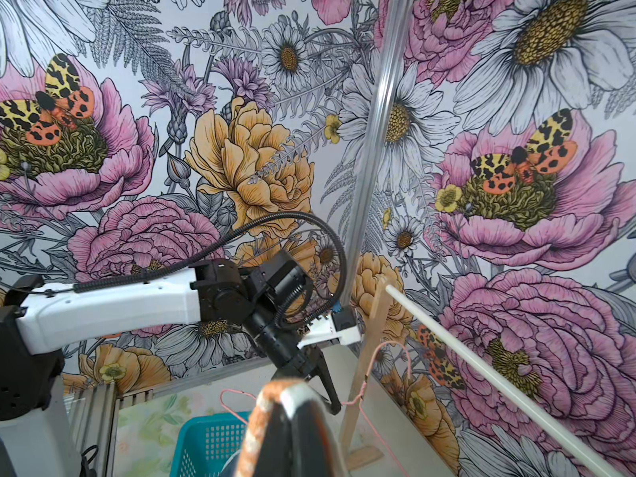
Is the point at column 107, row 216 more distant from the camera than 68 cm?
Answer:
no
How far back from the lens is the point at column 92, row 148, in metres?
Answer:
around 0.469 m
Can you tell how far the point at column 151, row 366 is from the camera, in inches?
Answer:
around 27.0 in
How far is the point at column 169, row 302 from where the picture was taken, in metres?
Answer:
around 0.302 m
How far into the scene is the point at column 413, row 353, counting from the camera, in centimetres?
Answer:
around 73.7 cm
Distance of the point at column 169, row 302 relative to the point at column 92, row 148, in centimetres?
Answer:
around 37.8 cm
